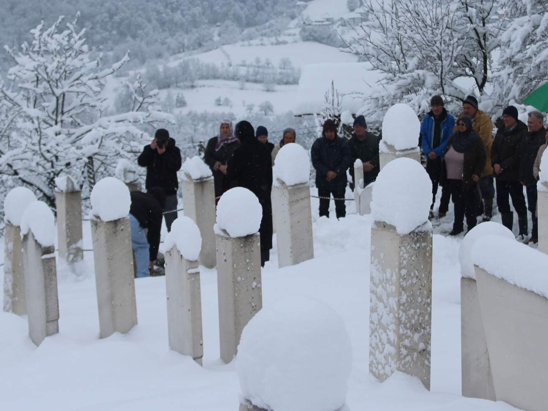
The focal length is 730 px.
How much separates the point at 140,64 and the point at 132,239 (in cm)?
4467

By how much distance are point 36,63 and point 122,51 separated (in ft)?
112

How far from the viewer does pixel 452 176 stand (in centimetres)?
867

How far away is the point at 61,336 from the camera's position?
17.6ft

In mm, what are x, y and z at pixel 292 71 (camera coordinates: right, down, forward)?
(1202, -8657, 47247)

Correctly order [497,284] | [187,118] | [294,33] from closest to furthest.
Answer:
[497,284] → [187,118] → [294,33]

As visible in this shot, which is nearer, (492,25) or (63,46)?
(492,25)

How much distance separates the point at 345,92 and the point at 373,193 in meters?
22.4

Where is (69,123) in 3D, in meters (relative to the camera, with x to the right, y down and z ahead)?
(-4.48, -1.81, 16.25)

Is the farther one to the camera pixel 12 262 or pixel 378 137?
pixel 378 137

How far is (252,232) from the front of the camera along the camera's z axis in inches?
174

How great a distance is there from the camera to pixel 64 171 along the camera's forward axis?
14383 millimetres

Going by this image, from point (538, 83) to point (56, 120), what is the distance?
948 cm

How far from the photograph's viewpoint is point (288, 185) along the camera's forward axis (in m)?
6.87

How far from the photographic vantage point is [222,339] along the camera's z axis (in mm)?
4527

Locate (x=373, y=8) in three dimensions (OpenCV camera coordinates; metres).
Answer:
(2.04, -4.02, 14.78)

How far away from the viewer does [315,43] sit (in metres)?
54.5

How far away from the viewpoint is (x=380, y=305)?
11.8 ft

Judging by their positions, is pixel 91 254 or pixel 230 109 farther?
pixel 230 109

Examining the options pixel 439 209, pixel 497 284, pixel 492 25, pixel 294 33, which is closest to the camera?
pixel 497 284

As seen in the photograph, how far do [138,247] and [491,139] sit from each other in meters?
4.59

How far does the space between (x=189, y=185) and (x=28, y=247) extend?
256cm

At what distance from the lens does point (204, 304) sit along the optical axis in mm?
5800
